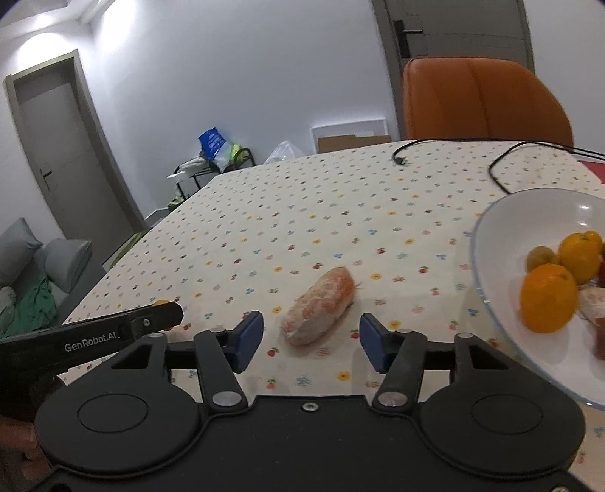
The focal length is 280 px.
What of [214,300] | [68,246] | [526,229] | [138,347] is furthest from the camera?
[68,246]

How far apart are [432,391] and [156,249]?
37.7 centimetres

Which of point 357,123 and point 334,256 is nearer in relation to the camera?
point 334,256

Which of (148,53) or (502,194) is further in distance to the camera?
(148,53)

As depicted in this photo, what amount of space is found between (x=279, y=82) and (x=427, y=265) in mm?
1710

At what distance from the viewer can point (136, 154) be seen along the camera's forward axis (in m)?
2.192

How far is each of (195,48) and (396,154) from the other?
187.4 cm

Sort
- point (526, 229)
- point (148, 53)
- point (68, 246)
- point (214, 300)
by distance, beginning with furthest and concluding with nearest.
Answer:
point (148, 53), point (68, 246), point (214, 300), point (526, 229)

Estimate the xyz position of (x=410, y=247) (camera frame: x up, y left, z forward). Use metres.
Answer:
(0.003, -0.085, 0.231)

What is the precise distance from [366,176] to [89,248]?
1532 millimetres

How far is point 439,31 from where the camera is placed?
1.056m

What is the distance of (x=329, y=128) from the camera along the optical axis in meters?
1.611

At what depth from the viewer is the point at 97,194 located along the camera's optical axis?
2088mm

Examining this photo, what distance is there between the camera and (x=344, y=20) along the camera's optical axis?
1181 millimetres

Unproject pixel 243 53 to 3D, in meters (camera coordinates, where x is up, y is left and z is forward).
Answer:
(1.251, 0.426, 1.441)

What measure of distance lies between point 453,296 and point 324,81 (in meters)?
1.641

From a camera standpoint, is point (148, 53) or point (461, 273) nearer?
point (461, 273)

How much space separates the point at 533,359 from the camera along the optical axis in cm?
8.9

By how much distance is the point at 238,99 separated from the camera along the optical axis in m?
1.658

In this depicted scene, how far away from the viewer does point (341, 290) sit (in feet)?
0.619

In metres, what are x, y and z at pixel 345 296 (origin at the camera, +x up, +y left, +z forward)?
(-0.031, -0.023, 0.189)

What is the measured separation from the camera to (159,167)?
2.209 metres

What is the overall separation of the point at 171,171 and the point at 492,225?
8.274 ft
